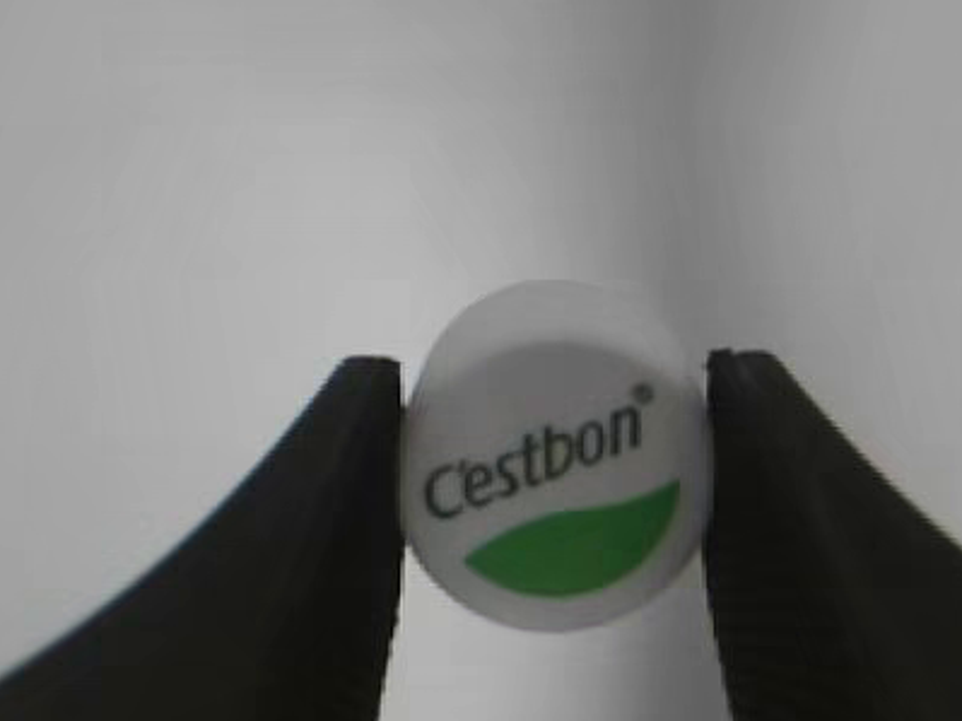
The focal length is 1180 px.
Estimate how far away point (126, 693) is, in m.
0.07
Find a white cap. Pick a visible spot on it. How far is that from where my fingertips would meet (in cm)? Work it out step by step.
Where the fingertips would meet: at (558, 445), depth: about 12.1 cm
White cap: at (555, 485), depth: about 10.4 cm
Forward = object depth - fingertip depth = 10.4 - 12.1 = -1.7 cm
Right of the fingertips: about 0.0 cm
Down from the fingertips: about 0.0 cm
Distance = sqrt(forward^2 + right^2 + down^2) = sqrt((-1.7)^2 + 0.0^2 + 0.0^2) = 1.7 cm
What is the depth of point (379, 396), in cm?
10.7
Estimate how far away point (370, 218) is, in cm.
28.6
